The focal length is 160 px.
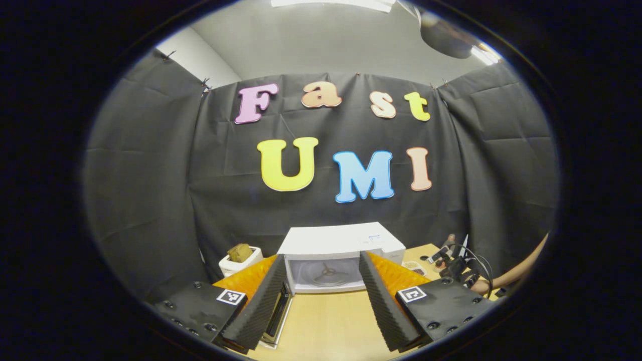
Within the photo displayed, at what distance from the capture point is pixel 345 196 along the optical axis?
903 mm

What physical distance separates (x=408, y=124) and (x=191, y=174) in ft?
4.894

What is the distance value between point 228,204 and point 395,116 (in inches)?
48.86

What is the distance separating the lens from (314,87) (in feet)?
2.933

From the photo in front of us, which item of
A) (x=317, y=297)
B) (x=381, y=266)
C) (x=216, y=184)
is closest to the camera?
(x=381, y=266)

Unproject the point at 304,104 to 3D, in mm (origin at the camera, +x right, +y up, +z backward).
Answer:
(-102, 585, -906)

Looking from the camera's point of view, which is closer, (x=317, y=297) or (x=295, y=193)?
(x=317, y=297)

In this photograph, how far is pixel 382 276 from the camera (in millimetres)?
93

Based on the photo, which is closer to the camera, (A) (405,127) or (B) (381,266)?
(B) (381,266)

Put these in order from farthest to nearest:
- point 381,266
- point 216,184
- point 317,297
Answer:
point 216,184
point 317,297
point 381,266

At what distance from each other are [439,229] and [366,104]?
1101 millimetres

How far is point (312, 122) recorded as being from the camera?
909 mm

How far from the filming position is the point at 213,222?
2.672 ft

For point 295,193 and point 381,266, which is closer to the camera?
point 381,266

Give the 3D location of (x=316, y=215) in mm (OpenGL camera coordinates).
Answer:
(-22, -200, -896)

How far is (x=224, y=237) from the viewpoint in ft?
2.717

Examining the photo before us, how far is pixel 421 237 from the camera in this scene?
888 mm

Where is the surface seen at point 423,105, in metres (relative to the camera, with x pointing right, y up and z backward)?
(0.805, 0.701, -0.916)

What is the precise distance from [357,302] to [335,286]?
0.427ft

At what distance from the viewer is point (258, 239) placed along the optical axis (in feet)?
2.804

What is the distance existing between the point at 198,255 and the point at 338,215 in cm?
98.3

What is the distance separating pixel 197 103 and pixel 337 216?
134.7cm

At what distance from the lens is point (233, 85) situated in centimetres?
84.6
